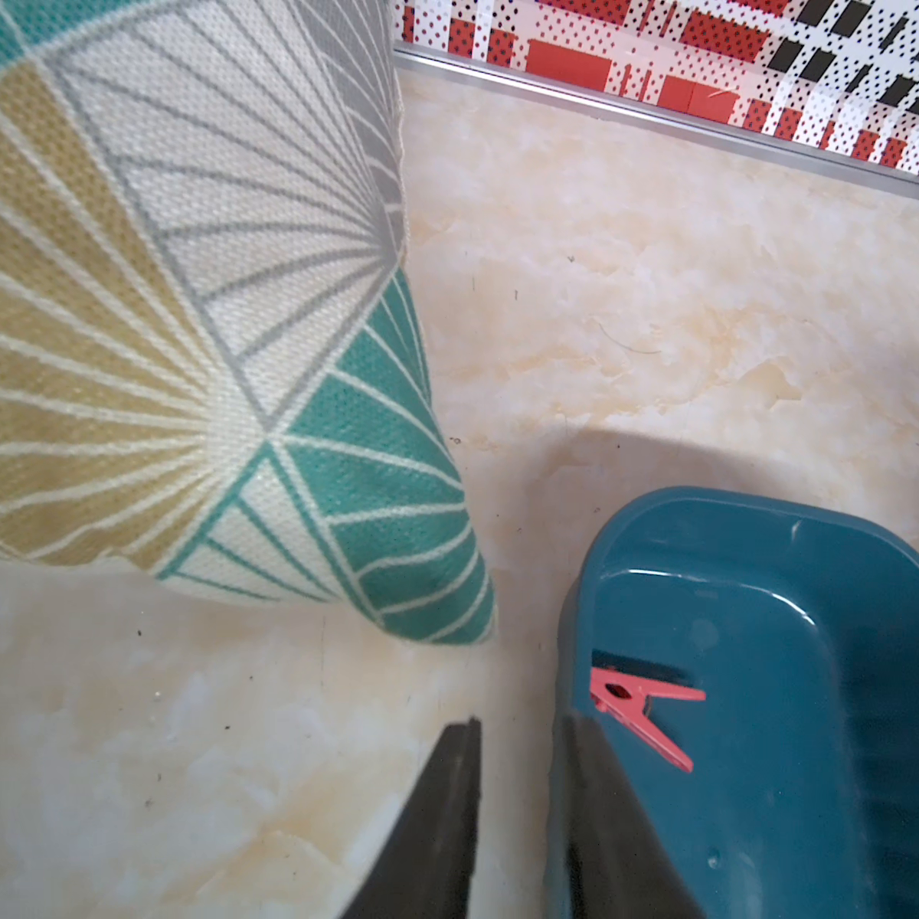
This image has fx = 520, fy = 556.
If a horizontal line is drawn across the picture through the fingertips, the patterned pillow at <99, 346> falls above it.
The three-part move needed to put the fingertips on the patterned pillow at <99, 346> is 78 mm left, 61 mm up and 33 mm forward.
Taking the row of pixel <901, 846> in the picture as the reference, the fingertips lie above it.
